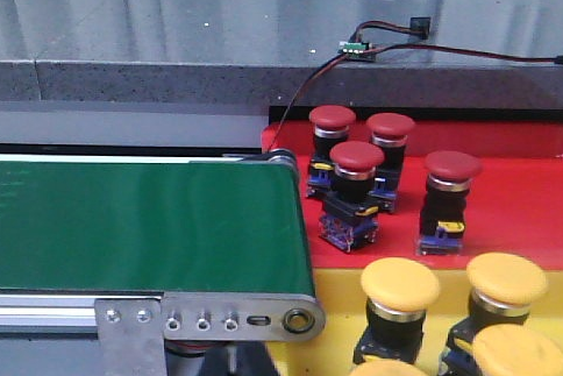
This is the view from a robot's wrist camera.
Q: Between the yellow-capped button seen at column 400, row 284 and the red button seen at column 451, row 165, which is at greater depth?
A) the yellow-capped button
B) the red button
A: B
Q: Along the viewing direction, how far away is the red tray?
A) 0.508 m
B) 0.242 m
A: A
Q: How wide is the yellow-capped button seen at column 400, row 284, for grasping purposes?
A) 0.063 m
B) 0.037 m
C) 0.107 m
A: B
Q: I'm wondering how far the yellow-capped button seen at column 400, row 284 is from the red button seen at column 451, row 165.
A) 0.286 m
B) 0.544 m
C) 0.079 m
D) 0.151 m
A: D
